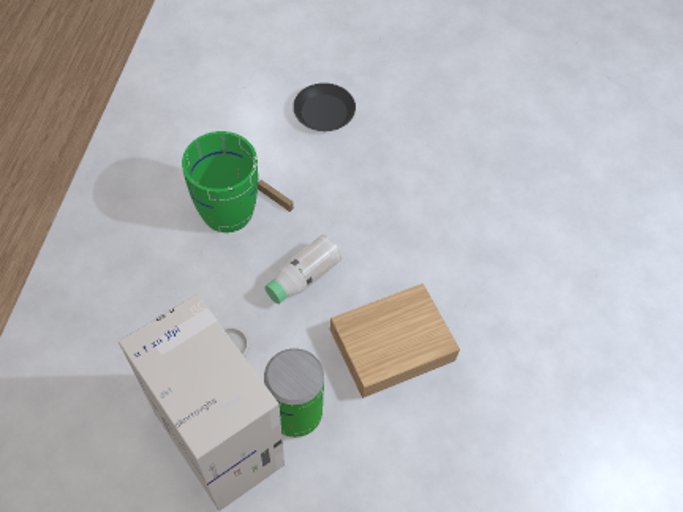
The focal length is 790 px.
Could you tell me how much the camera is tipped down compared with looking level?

59°.

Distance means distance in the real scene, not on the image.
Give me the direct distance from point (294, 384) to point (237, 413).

0.12 m.

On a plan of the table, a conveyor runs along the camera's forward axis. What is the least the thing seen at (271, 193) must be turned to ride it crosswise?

38°.

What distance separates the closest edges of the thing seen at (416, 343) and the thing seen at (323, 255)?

0.06 m.

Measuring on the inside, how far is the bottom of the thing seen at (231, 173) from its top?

0.11 m.

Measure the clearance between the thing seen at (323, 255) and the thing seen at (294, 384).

0.11 m.

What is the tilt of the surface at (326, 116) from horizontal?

0°.

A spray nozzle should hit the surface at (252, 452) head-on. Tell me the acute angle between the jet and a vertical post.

90°.

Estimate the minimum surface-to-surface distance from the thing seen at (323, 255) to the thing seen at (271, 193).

0.07 m.

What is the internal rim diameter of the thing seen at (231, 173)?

0.09 m.

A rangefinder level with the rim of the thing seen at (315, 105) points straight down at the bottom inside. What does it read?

0.01 m.

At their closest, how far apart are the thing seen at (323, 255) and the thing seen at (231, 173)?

0.09 m.

